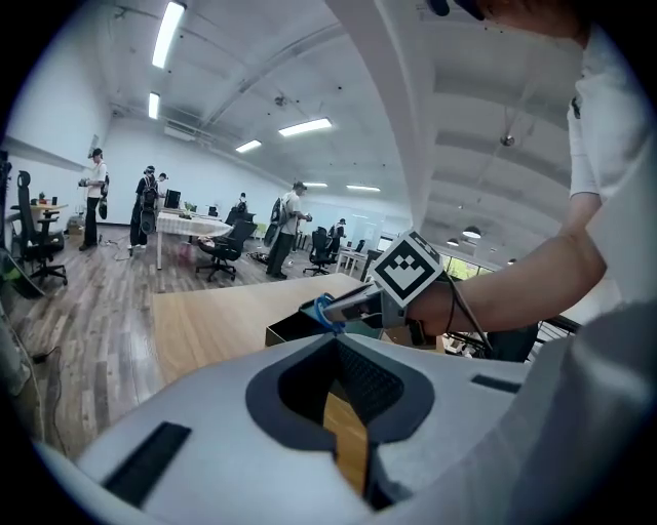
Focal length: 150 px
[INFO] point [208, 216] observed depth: 3.22 metres
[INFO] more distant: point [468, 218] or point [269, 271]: Point [468, 218]
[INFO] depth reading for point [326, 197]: 5.72 metres
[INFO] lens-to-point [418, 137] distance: 1.19 metres
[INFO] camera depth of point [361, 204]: 5.31 metres
